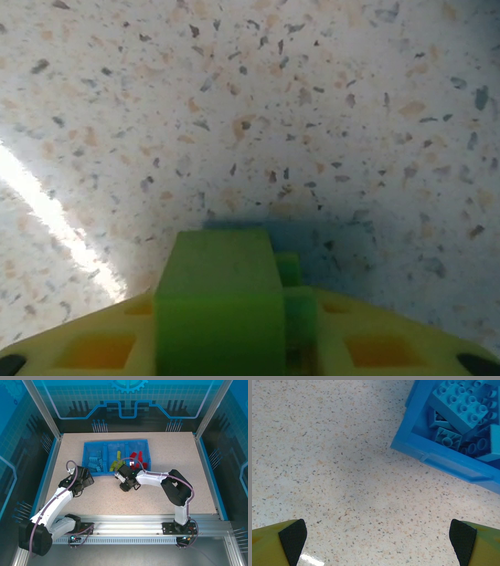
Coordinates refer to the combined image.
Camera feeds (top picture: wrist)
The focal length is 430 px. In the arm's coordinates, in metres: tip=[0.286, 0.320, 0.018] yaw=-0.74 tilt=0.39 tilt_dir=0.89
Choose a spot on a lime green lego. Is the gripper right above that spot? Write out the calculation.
Lime green lego: at (213, 304)
Spot straight below the gripper: (237, 308)
Offset right in the image ≈ -0.003 m
Offset up in the image ≈ 0.014 m
Image right, in the arm's axes = (cos(yaw), sin(yaw)) = (cos(-0.74), sin(-0.74)) = (0.738, -0.674)
Image up, in the arm's axes = (-sin(yaw), cos(yaw)) = (0.674, 0.738)
Move = offset right · image right + offset up · image up = -0.003 · (0.738, -0.674) + 0.014 · (0.674, 0.738) = (0.007, 0.012) m
Target = tip + move = (0.286, 0.320) + (0.007, 0.012) = (0.293, 0.332) m
Length of the move = √(0.007² + 0.012²) = 0.014 m
Lined up (within 0.02 m)? 0.014 < 0.02, so yes
